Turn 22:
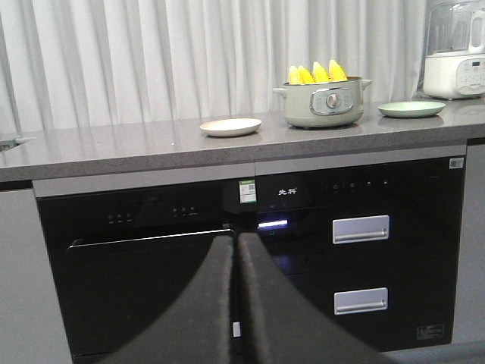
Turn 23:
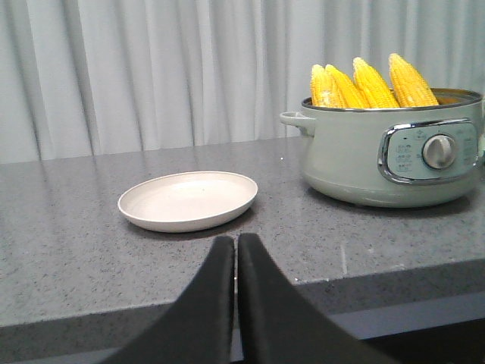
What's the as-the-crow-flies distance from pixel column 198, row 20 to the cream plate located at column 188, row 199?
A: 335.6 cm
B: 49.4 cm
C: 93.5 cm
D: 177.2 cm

B

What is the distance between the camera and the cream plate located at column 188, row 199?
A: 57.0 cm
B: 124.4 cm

A

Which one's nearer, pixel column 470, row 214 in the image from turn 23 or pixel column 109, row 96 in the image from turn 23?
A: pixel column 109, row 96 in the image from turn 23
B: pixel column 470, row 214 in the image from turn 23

B

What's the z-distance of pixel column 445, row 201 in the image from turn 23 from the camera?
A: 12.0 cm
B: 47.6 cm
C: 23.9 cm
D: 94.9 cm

B

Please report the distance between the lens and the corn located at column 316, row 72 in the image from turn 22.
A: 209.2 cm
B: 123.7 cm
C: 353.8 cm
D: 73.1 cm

B

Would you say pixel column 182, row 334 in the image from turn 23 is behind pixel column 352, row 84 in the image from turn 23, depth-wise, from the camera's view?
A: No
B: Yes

A

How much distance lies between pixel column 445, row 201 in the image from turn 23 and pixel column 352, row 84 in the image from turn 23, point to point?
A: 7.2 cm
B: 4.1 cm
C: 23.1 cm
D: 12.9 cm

C

